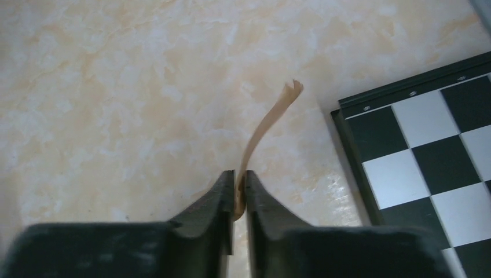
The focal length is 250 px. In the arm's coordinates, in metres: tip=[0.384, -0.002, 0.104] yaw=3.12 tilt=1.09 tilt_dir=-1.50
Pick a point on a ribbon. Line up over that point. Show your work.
Ribbon: pixel (263, 127)
Going straight down, the gripper lands at: (257, 182)
Error right in the image ≈ 0.007 m
Error up in the image ≈ 0.051 m
Image right, in the arm's axes = (cos(yaw), sin(yaw)) = (cos(3.12), sin(3.12)) = (-1.000, 0.022)
Image up, in the arm's axes = (-sin(yaw), cos(yaw)) = (-0.022, -1.000)
Move = error right × image right + error up × image up = 0.007 × (-1.000, 0.022) + 0.051 × (-0.022, -1.000) = (-0.008, -0.051) m
New position = tip + move = (0.384, -0.002) + (-0.008, -0.051) = (0.376, -0.053) m
Length of the move = √((-0.008)² + (-0.051)²) = 0.052 m
Lined up before the move (within 0.02 m)? 0.052 ≥ 0.02, so no
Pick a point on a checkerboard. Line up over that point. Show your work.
Checkerboard: pixel (428, 145)
Going straight down, the gripper lands at: (257, 182)
Error right in the image ≈ 0.132 m
Error up in the image ≈ 0.024 m
Image right, in the arm's axes = (cos(yaw), sin(yaw)) = (cos(3.12), sin(3.12)) = (-1.000, 0.022)
Image up, in the arm's axes = (-sin(yaw), cos(yaw)) = (-0.022, -1.000)
Move = error right × image right + error up × image up = 0.132 × (-1.000, 0.022) + 0.024 × (-0.022, -1.000) = (-0.133, -0.021) m
New position = tip + move = (0.384, -0.002) + (-0.133, -0.021) = (0.251, -0.023) m
Length of the move = √((-0.133)² + (-0.021)²) = 0.135 m
Lined up before the move (within 0.02 m)? 0.135 ≥ 0.02, so no
